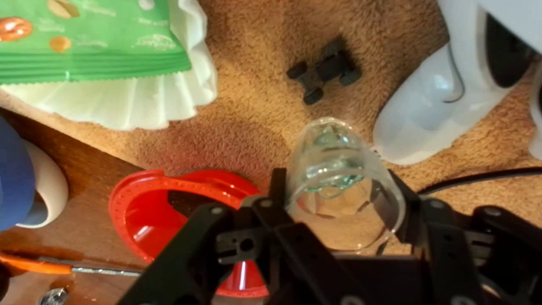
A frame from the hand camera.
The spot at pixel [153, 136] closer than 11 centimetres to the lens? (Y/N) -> N.
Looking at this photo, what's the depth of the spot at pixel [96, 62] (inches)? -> 6.0 inches.
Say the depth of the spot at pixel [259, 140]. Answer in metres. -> 0.223 metres.
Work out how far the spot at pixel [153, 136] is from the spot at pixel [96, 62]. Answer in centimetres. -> 9.2 centimetres.
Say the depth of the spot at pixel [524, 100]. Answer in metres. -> 0.175 metres.
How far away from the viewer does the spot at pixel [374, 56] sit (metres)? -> 0.175 metres.
